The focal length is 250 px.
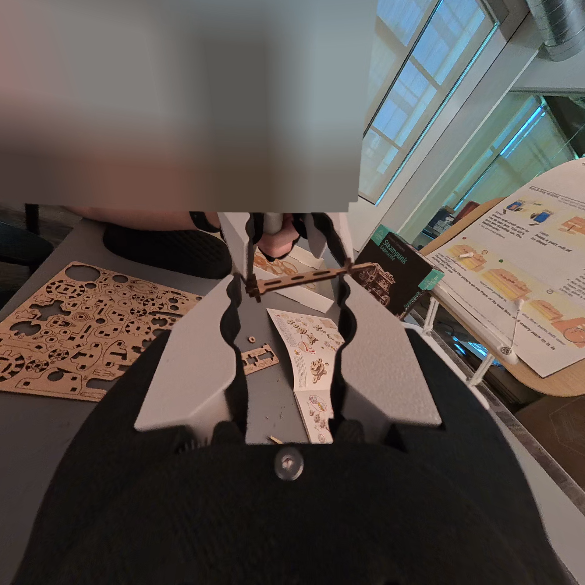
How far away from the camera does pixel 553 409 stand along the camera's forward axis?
194.2 centimetres

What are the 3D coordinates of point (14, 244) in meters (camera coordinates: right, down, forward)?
(-0.450, -0.077, 0.397)

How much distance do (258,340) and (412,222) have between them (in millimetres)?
3663

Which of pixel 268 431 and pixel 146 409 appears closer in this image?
pixel 146 409

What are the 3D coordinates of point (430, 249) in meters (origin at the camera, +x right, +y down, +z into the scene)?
(0.306, -0.096, 0.542)

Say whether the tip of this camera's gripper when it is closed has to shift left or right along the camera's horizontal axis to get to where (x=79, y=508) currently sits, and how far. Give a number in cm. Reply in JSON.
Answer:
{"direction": "left", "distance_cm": 3.9}

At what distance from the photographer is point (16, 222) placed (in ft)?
3.898

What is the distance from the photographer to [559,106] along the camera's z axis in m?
3.075

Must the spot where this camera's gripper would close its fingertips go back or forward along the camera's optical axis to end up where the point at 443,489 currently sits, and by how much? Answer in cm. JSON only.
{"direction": "back", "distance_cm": 10.7}

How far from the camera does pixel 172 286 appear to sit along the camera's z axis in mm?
341

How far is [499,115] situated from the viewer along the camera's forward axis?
2786 millimetres

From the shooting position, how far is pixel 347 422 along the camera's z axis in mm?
61

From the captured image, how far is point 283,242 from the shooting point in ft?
0.847

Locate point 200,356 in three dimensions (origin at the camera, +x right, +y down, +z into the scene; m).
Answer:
(-0.030, 0.021, 0.079)

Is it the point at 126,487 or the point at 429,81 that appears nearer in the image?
the point at 126,487

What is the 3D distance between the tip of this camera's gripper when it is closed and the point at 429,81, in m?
3.796

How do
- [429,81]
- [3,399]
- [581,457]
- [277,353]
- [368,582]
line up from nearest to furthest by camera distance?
[368,582] → [3,399] → [277,353] → [581,457] → [429,81]

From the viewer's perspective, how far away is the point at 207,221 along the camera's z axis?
0.288m

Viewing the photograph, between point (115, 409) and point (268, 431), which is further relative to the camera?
point (268, 431)

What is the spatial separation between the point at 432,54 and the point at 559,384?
363.1 centimetres

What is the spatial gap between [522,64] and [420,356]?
4001 millimetres

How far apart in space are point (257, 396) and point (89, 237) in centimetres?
31.5

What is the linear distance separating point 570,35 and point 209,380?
385.0 centimetres

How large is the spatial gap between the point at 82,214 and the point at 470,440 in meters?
0.470

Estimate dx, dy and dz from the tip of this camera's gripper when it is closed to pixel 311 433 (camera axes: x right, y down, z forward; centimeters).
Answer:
(2.2, 16.6, 11.3)

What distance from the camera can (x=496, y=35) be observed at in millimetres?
2558

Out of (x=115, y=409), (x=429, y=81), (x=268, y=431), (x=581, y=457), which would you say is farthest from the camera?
(x=429, y=81)
